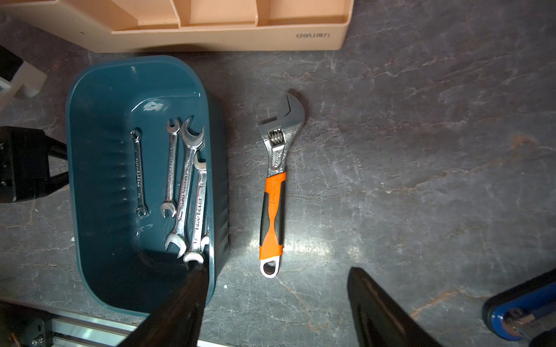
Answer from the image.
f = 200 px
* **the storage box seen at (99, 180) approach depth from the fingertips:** 14.4 centimetres
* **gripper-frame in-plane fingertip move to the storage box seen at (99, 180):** Left 21.6 centimetres, down 2.8 centimetres
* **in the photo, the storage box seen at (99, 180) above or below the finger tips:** Above
